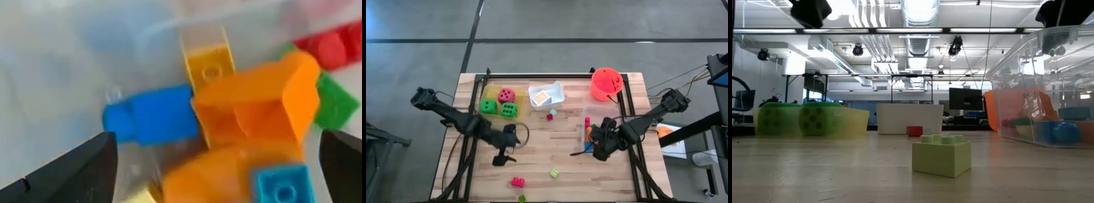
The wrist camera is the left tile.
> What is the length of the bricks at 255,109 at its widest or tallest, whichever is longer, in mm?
73 millimetres
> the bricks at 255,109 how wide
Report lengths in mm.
48 millimetres
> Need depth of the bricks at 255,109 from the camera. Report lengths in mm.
198 millimetres
